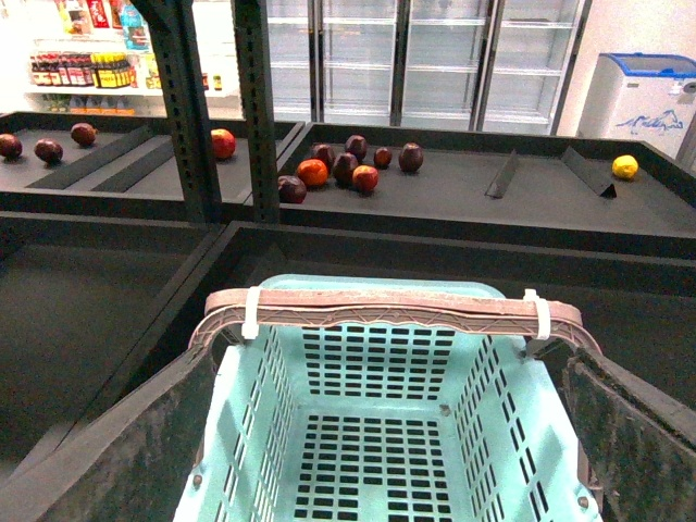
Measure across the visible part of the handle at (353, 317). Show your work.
True span ≈ 25.4 cm
Opposite edges: (206, 313), (582, 325)
Span in the image = √((582 - 206)² + (325 - 313)²) = 376 px
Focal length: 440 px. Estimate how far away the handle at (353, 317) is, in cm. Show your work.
Distance from the camera = focal length · true span / span in the image = 440 · 25.4 / 376 = 29.7 cm
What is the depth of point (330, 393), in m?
0.58
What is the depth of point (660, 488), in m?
0.07
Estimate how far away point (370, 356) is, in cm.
54.5
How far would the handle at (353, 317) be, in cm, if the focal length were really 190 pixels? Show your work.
Distance from the camera = focal length · true span / span in the image = 190 · 25.4 / 376 = 12.8 cm
